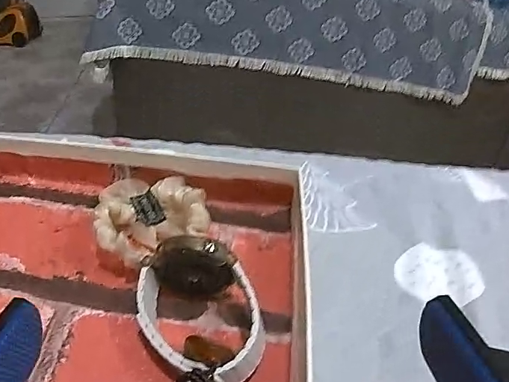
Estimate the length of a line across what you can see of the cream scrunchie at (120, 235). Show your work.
Physical size: about 6.9 cm
Edge pixels: (96, 238), (202, 190)
Apparent size = sqrt((202 - 96)^2 + (238 - 190)^2) = 116 px
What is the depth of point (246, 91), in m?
1.479
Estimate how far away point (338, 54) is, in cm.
140.8
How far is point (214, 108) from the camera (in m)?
1.518
